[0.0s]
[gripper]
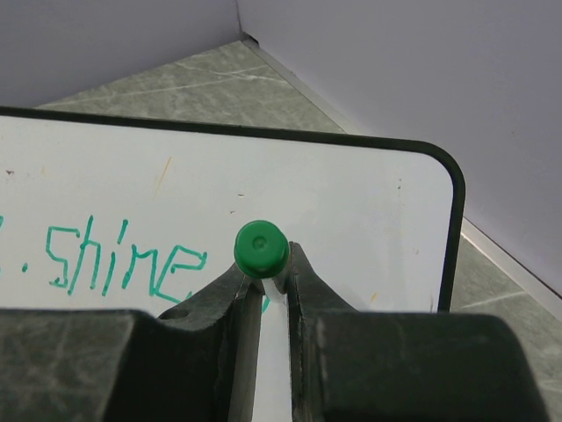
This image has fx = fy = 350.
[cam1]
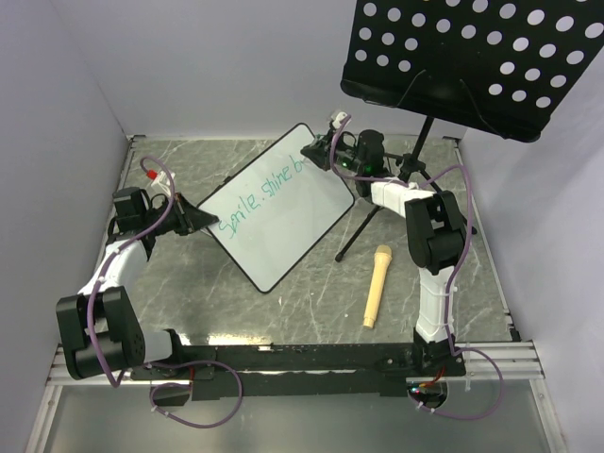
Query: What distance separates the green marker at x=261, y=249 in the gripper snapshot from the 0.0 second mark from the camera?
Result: 9.6cm
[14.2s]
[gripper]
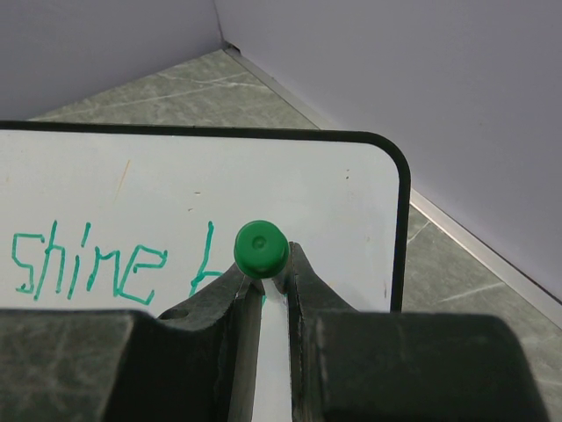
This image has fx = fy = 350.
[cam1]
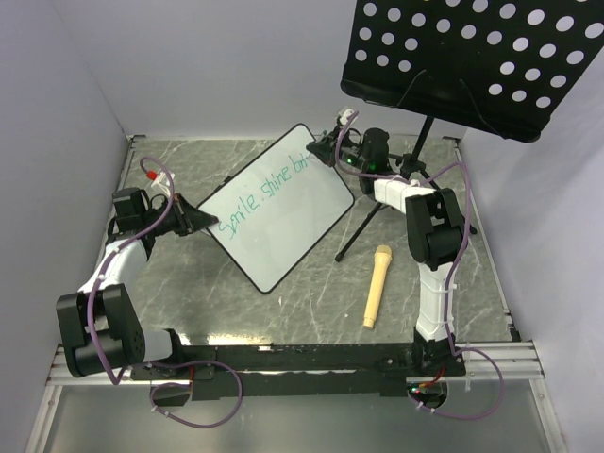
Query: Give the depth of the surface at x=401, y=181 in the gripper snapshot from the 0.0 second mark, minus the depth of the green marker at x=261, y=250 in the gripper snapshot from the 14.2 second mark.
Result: 8.0cm
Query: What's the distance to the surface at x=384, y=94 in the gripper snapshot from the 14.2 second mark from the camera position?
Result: 40.5cm
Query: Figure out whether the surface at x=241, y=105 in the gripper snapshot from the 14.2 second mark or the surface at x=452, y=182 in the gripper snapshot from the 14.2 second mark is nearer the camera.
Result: the surface at x=452, y=182 in the gripper snapshot from the 14.2 second mark
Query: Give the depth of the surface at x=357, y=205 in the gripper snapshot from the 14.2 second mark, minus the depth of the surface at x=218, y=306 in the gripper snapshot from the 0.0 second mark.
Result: 10.0cm
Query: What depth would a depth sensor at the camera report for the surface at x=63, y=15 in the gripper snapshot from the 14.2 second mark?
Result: 55.1cm
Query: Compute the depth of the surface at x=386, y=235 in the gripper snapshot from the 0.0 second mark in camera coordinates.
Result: 17.5cm
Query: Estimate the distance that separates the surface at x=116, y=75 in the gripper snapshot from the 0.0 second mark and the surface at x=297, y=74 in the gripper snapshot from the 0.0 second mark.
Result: 33.9cm
